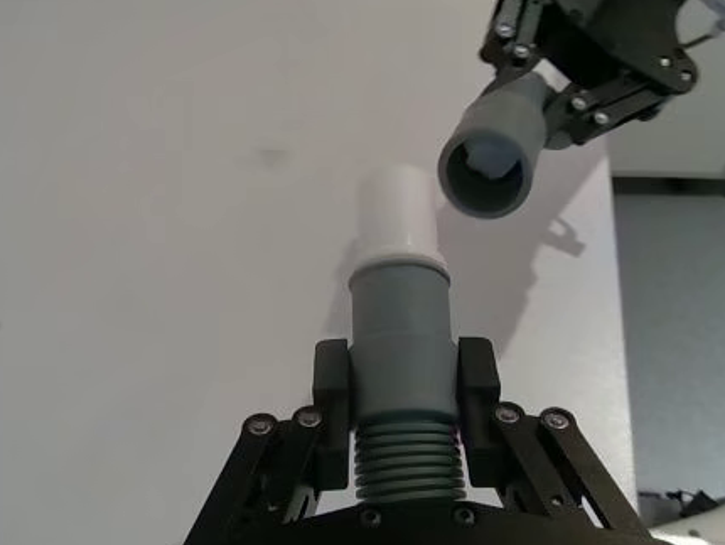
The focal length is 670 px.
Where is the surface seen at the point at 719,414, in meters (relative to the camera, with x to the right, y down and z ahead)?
(0.604, 0.240, 1.096)

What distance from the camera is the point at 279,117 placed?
439 millimetres

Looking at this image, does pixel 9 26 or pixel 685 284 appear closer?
pixel 9 26

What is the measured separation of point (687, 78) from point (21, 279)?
0.310 m

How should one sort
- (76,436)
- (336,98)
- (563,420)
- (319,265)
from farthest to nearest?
(336,98)
(319,265)
(76,436)
(563,420)

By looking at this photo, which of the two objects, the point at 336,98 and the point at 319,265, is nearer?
the point at 319,265

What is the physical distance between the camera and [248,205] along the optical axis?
383 mm

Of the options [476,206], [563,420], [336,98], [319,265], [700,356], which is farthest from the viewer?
[700,356]

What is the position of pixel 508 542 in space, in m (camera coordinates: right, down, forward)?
(0.022, 0.041, 0.098)

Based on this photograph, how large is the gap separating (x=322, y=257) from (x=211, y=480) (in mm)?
136

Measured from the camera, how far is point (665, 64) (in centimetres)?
24.1

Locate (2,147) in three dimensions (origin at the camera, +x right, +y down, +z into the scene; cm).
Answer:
(-20.8, -7.2, 38.8)

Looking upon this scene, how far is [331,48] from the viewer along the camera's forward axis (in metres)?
0.499

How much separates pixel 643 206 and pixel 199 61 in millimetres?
1180

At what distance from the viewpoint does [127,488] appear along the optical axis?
27.0 centimetres

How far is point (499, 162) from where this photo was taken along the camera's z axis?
0.722 feet

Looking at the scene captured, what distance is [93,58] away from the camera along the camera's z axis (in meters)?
0.454

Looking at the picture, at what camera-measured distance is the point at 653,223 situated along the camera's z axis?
137.5 cm

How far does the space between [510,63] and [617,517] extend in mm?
175

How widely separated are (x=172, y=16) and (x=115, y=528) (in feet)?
1.249

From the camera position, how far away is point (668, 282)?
1275mm

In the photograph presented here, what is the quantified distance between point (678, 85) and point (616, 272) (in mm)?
151

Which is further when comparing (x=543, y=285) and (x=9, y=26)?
(x=9, y=26)
